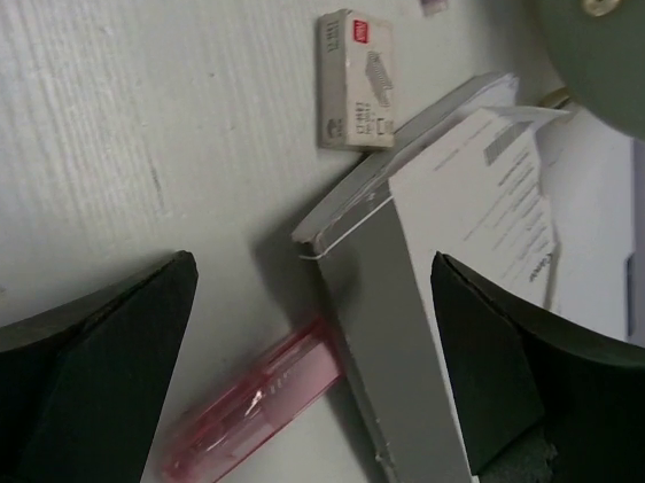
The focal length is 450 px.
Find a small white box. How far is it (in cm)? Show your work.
Position in the image: (356, 41)
Edge pixels: (356, 11), (357, 148)
Apparent span = sqrt((357 - 356)^2 + (148 - 11)^2) = 137 px
Actual span: about 5.4 cm
Distance from the camera = focal length * actual span / apparent span = 450 * 5.4 / 137 = 17.7 cm
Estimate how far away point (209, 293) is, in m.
0.16
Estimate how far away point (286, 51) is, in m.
0.17
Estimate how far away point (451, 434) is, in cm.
22.5
